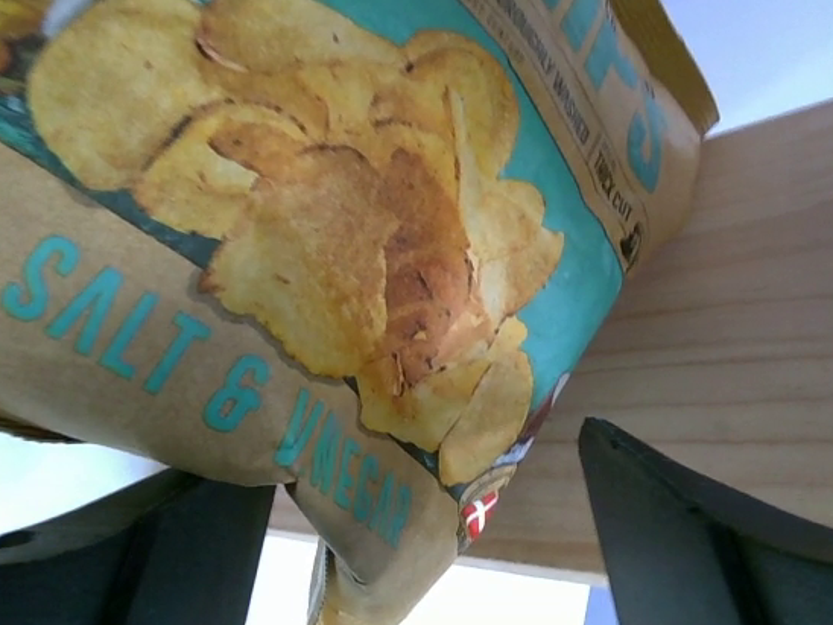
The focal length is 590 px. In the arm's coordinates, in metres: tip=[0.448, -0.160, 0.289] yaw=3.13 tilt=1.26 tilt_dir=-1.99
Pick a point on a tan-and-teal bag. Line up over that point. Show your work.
Tan-and-teal bag: at (333, 248)
Going straight down, the gripper lands at: (34, 451)
Error right in the image ≈ -0.047 m, after correcting for the viewing angle (in raw pixels, the point is right of the landing spot)
Error up in the image ≈ 0.031 m
Image right, in the arm's axes = (cos(yaw), sin(yaw)) = (cos(3.13), sin(3.13)) = (-1.000, 0.012)
Image up, in the arm's axes = (-sin(yaw), cos(yaw)) = (-0.012, -1.000)
Move = error right · image right + error up · image up = -0.047 · (-1.000, 0.012) + 0.031 · (-0.012, -1.000) = (0.047, -0.032) m
Target = tip + move = (0.448, -0.160) + (0.047, -0.032) = (0.495, -0.192) m
Distance to move = √(0.047² + (-0.032)²) = 0.057 m
Lined up before the move (within 0.02 m)? 0.057 ≥ 0.02, so no
